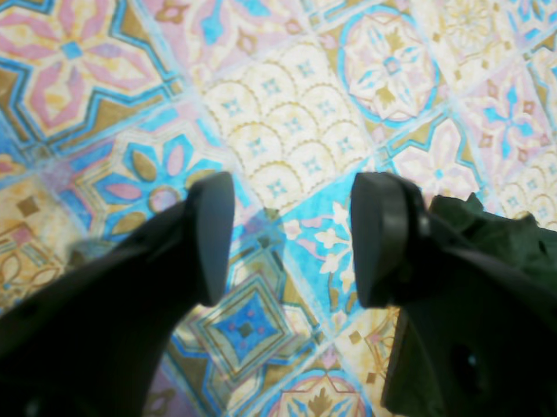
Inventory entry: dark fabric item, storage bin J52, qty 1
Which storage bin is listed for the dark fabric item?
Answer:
The dark fabric item is listed in storage bin J52.
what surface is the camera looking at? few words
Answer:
Colorful tile-print surface, likely a tablecloth
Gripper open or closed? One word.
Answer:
Open
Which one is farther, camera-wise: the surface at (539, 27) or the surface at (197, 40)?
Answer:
The surface at (539, 27)
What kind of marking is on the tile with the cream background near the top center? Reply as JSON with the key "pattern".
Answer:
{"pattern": "overlapping scallops"}
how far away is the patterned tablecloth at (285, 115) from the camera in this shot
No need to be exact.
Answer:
Roughly 204 mm
